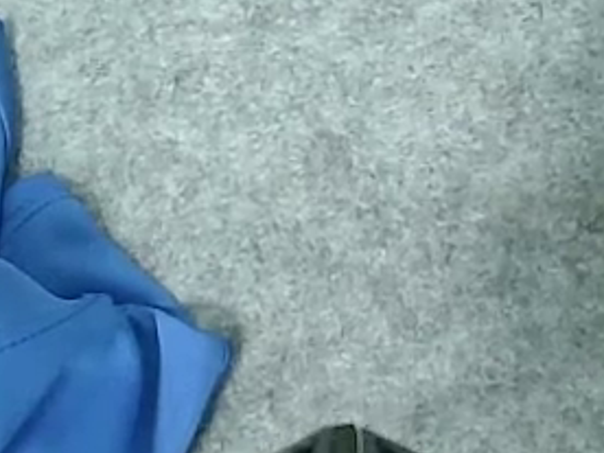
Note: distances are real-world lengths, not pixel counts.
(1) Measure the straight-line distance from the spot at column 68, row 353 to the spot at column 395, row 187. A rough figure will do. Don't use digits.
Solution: four inches
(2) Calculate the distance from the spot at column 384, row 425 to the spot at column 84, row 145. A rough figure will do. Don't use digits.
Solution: five inches
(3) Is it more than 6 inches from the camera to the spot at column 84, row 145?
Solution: yep
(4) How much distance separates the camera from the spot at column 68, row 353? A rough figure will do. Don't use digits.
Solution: ten inches
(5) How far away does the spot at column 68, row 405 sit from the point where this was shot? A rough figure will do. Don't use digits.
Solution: ten inches
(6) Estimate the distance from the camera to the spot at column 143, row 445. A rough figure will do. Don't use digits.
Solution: ten inches
